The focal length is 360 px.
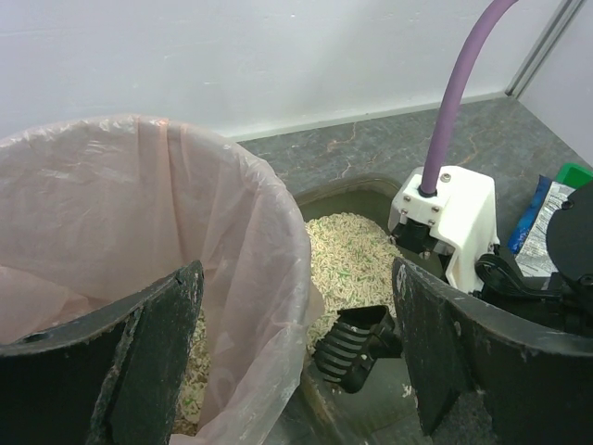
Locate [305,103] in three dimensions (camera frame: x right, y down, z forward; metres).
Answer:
(0.006, -0.226, 0.682)

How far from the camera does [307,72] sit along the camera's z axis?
0.634m

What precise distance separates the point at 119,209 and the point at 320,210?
0.968 feet

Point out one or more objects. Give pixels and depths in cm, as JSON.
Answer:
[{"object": "pink-lined bin", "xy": [139, 204], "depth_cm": 31.2}]

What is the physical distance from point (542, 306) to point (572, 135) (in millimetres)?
779

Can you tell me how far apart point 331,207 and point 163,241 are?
10.62 inches

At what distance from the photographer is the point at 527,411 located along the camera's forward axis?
0.204ft

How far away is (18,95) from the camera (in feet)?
1.605

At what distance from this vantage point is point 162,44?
0.508 meters

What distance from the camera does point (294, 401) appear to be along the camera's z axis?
414 millimetres

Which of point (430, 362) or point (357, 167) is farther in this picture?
point (357, 167)

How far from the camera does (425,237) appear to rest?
192 mm

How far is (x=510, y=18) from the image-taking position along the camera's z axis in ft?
2.330

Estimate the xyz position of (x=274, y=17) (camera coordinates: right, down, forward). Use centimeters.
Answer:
(-4.1, -30.8, 53.8)

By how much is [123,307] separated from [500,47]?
906 millimetres

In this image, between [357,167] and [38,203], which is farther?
[357,167]

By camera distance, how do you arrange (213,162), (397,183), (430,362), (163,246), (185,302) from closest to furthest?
(430,362), (185,302), (213,162), (163,246), (397,183)

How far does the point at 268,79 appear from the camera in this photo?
61.5cm
